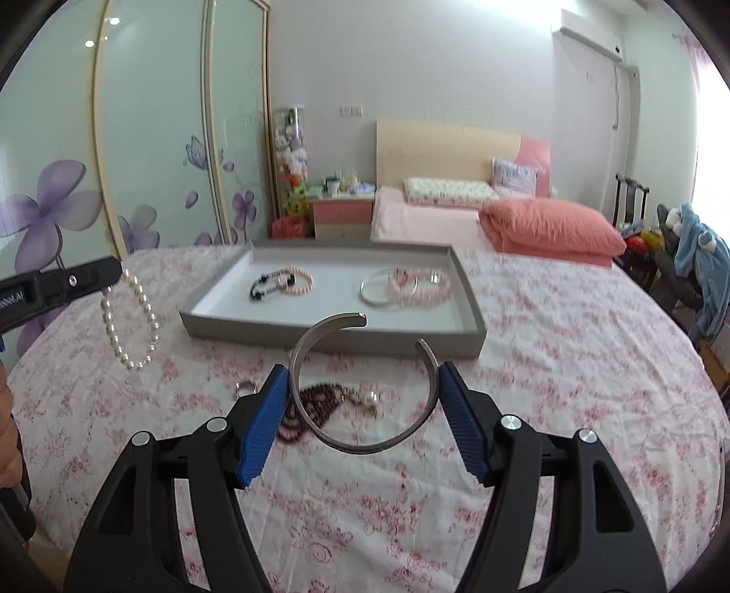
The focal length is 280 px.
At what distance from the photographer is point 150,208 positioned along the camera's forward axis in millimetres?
920

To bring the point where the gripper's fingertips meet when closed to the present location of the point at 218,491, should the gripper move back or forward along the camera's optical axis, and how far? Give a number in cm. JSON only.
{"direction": "back", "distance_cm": 8.1}

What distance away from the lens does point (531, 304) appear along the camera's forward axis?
33.2 cm

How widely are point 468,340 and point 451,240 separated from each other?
1127 mm

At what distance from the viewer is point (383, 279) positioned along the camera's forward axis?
15.12 inches

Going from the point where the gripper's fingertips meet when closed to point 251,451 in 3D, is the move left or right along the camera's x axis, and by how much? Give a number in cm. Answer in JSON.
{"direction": "left", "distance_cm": 3.5}

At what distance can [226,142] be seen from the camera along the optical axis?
1.398 metres

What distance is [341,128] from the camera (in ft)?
6.333

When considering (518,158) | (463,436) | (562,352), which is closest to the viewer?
(463,436)

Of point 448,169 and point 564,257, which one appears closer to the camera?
point 564,257

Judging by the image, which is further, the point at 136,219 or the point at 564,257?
the point at 564,257

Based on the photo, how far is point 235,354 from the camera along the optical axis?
0.868 ft

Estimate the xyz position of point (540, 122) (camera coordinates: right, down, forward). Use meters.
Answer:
(1.490, -1.464, 1.691)

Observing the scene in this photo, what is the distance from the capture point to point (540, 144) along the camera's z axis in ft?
5.727

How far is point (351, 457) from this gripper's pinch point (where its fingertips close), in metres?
0.094

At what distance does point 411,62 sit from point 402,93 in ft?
0.948

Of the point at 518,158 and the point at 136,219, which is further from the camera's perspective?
the point at 518,158

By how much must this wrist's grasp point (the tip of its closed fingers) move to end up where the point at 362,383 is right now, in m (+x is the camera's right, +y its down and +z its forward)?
(-0.002, 0.040, 0.108)

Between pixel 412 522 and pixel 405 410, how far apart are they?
0.095 m

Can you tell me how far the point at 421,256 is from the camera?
41.5 cm

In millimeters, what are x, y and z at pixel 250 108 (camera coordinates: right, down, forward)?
(-822, -1351, 1578)

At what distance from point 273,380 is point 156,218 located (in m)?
1.300

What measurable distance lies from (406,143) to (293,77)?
3.539 ft

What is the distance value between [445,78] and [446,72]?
63 mm

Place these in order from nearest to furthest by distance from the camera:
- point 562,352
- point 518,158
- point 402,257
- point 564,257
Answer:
point 562,352, point 402,257, point 564,257, point 518,158

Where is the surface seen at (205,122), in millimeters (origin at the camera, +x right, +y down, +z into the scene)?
(-879, -968, 1158)

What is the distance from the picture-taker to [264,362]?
25.6cm
